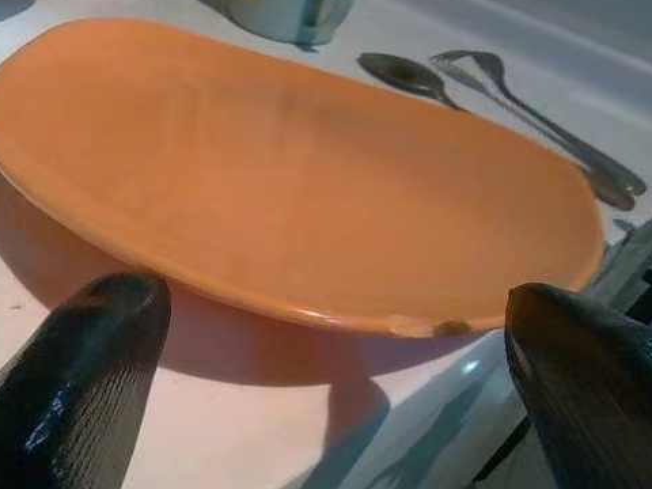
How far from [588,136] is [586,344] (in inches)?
13.65

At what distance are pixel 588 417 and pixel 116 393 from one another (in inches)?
2.57

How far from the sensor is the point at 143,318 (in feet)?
0.275

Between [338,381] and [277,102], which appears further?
[277,102]

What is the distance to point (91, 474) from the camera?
66 millimetres

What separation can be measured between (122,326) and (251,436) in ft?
0.188

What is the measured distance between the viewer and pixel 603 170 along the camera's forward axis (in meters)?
0.331

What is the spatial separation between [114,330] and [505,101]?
0.377 metres

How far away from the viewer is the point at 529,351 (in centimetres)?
9.6

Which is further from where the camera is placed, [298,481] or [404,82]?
[404,82]

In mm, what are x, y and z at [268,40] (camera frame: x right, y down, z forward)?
(-41, -144, 384)

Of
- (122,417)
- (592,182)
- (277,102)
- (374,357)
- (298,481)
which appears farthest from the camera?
(592,182)

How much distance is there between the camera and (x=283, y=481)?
0.383 ft

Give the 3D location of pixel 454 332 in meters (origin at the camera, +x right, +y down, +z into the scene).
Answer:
(0.030, 0.021, 0.130)

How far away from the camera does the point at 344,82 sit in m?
0.286

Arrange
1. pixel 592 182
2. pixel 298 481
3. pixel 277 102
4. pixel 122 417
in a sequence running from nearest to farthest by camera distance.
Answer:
pixel 122 417 < pixel 298 481 < pixel 277 102 < pixel 592 182

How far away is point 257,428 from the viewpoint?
12.4cm

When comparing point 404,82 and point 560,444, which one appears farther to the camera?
point 404,82

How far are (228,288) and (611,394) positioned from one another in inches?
2.76

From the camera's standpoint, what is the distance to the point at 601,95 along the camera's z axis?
45.9 centimetres

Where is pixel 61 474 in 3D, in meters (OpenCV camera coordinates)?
(-0.029, 0.026, 0.058)

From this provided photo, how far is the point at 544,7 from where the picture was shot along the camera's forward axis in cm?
48.5

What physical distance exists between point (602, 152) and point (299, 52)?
0.208 m
